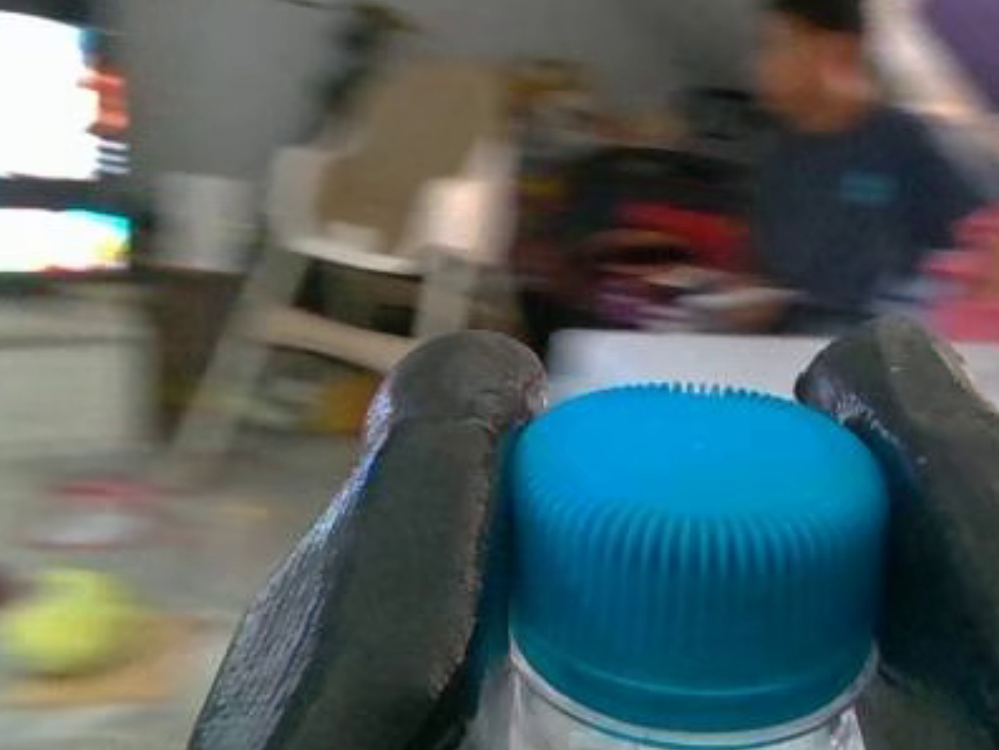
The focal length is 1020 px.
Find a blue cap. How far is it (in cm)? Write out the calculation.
Location: (698, 527)
Edges: (517, 546), (878, 576)
Apparent span = √((878 - 517)² + (576 - 546)²) = 362 px
Physical span ≈ 2.6 cm
Depth = focal length × physical span / apparent span = 1020 × 2.6 / 362 = 7.3 cm
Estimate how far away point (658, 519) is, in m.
0.067
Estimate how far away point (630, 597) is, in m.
0.067
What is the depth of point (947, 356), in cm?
9.1
